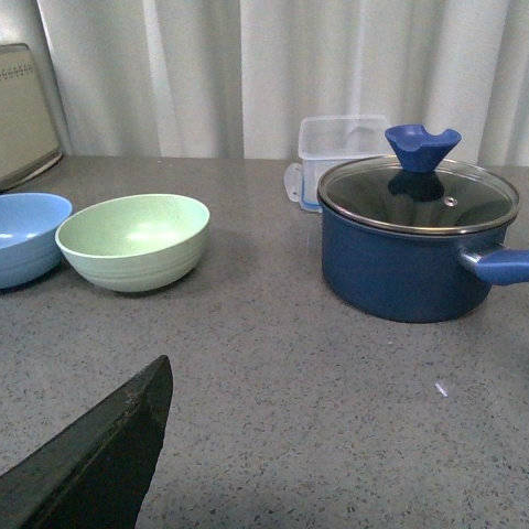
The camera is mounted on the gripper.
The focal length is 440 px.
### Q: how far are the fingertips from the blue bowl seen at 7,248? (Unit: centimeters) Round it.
It's 37 cm.

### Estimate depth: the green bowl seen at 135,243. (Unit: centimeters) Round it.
I'd estimate 46 cm.

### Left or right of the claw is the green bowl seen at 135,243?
Left for the green bowl seen at 135,243.

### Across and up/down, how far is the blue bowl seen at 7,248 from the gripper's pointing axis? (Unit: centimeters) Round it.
The sideways and vertical offset from the gripper's axis to the blue bowl seen at 7,248 is 26 cm to the left and 10 cm down.

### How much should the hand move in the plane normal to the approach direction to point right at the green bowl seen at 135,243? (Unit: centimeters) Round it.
Move the gripper 19 cm to the left and 13 cm down.

